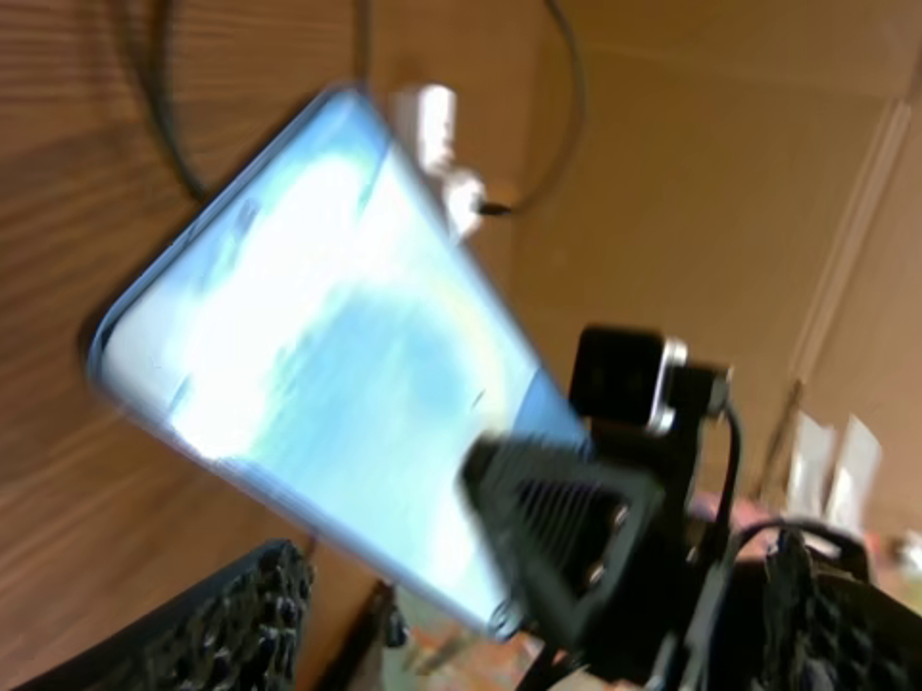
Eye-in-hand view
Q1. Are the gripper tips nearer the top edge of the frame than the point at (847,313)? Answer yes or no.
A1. No.

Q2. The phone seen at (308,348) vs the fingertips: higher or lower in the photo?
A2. Higher.

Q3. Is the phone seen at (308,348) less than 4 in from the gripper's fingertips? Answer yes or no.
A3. Yes.

